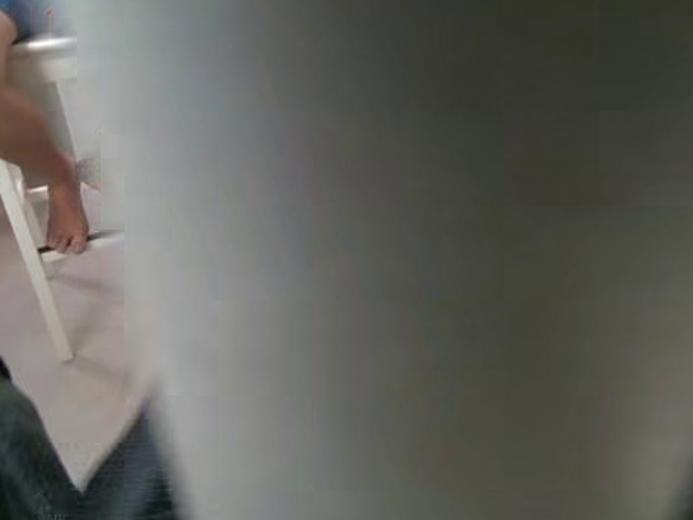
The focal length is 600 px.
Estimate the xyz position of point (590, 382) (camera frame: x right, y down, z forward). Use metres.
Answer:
(0.023, 0.012, 0.057)

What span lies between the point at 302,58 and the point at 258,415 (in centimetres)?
3.4

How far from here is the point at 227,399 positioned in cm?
6.0

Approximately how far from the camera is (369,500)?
6.3 centimetres

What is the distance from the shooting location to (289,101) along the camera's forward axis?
51mm

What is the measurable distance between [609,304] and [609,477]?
20 mm

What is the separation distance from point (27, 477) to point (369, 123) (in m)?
0.102

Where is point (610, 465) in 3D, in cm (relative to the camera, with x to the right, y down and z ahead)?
(2.7, 2.1, 6.1)

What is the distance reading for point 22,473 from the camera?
11.1 cm

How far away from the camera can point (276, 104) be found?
0.051m

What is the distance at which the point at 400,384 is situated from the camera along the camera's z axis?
0.058 m

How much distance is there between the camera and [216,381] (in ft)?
0.194

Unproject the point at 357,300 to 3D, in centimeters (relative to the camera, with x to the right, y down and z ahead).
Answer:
(0.1, 0.4, 5.5)

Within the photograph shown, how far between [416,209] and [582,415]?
0.026m

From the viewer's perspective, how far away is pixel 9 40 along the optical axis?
3.150 ft

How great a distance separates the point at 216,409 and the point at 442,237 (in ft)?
0.094

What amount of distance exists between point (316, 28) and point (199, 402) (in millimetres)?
37

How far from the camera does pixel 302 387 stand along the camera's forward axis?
59mm
